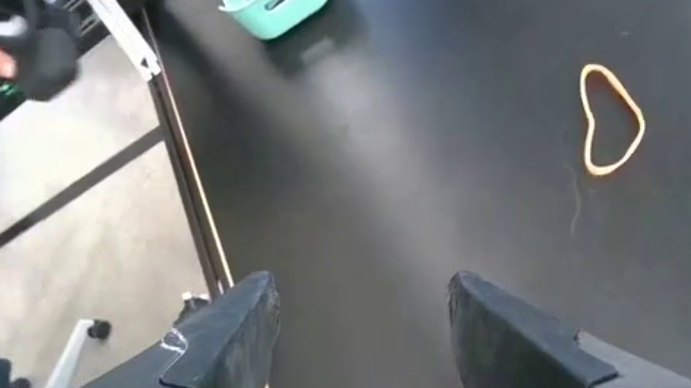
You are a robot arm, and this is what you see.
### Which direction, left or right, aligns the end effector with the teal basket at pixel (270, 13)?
Left

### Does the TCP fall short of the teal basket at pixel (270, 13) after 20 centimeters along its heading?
Yes

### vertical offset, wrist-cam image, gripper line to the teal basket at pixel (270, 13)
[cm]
7.5 centimeters up

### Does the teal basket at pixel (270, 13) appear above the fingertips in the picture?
Yes

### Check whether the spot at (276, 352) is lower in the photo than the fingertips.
Yes

